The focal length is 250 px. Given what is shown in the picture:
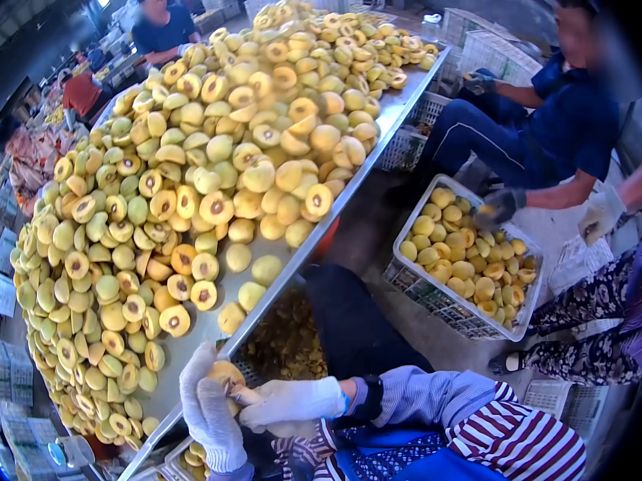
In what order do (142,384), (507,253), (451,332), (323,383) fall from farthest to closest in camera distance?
(451,332), (507,253), (142,384), (323,383)

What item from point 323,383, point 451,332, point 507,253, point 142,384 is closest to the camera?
point 323,383

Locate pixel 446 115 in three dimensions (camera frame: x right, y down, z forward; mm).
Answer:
(394, -375, 616)

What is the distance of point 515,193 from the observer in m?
0.484

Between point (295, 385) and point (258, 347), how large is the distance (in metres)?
0.568

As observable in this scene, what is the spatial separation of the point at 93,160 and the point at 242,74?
427 mm

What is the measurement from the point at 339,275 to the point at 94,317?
1.894 feet

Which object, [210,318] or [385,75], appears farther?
[385,75]

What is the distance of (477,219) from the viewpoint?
0.563m

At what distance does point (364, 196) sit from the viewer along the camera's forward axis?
3.768 feet

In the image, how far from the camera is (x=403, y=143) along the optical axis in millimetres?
919

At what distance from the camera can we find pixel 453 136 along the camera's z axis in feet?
2.154

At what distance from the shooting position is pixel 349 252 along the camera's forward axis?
35.80 inches

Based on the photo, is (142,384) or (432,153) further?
(432,153)

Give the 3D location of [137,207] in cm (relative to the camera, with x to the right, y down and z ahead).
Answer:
(-40.7, -7.3, 43.6)

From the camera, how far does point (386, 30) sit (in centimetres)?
70.4

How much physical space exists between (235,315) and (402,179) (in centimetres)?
92.7

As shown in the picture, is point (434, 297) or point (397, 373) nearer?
point (397, 373)

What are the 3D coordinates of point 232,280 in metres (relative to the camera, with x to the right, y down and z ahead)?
(-0.197, 0.091, 0.526)

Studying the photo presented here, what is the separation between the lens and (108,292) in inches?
15.26

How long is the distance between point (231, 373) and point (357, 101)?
66.7cm

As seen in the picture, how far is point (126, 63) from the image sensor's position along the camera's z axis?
192.3 centimetres

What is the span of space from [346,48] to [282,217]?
63.1cm
